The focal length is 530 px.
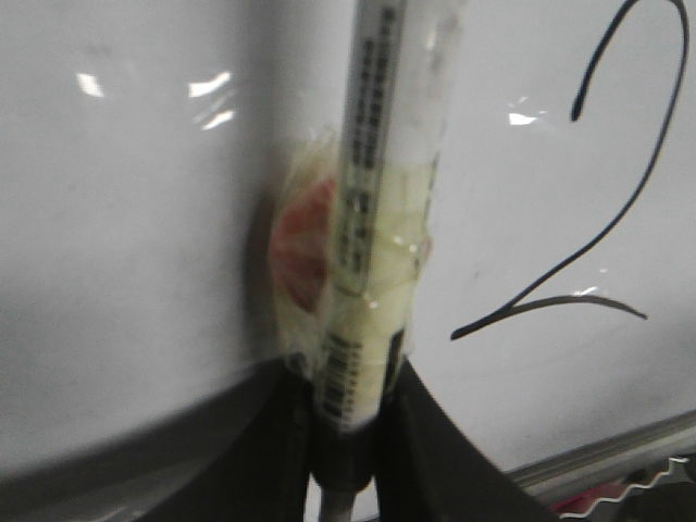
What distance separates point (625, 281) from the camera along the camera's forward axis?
17.6cm

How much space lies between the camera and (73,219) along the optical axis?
92 mm

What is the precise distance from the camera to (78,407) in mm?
104

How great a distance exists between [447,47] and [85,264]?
7.1 centimetres

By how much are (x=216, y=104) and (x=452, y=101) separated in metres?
0.05

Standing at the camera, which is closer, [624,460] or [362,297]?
[362,297]

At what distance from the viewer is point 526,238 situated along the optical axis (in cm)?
14.7

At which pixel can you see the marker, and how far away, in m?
(376, 218), 0.080 m

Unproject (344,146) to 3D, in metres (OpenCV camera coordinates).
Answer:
(-0.001, -0.014, 0.080)

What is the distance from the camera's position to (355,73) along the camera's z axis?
0.246 ft

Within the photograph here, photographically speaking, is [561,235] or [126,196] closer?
[126,196]

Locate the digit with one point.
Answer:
[622, 214]

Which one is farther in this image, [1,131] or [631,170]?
[631,170]

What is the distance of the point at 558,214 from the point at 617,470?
0.13 metres

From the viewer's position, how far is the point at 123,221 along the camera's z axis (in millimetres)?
96

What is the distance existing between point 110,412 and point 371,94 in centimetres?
8.2

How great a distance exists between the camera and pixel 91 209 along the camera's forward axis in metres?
0.09

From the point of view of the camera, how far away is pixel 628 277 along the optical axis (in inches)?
6.94

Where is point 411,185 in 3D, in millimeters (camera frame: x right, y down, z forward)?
(9, -8, 78)
